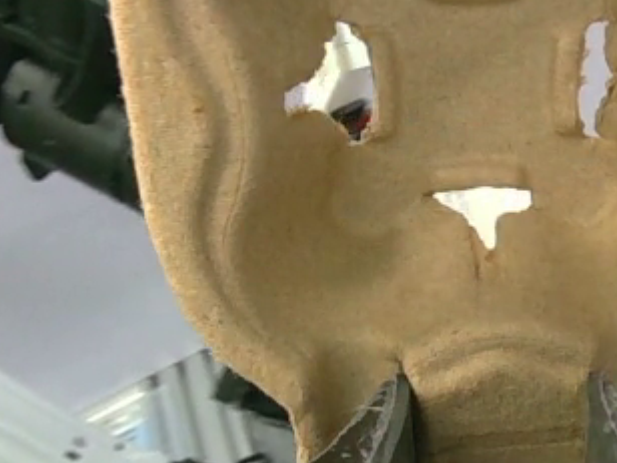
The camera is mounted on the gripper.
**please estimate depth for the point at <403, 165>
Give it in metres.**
Around 0.166 m

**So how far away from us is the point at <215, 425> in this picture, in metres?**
Around 0.865 m

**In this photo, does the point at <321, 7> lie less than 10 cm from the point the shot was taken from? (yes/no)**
No

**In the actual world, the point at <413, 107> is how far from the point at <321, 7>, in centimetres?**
Around 2.5 cm

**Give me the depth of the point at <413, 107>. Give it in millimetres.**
Around 165 mm

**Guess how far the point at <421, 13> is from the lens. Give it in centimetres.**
Around 16.1 cm

